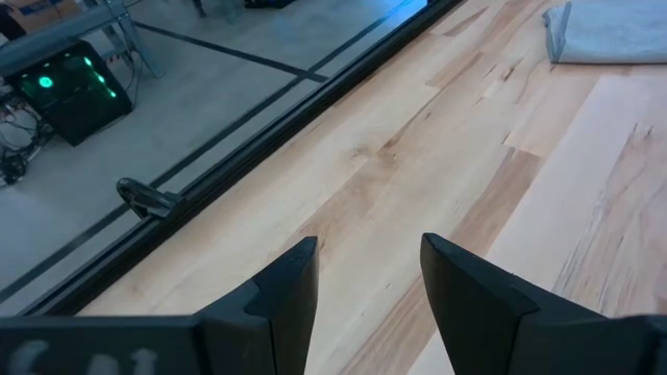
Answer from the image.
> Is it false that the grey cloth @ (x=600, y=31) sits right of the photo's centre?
no
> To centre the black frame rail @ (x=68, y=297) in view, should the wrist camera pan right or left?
left
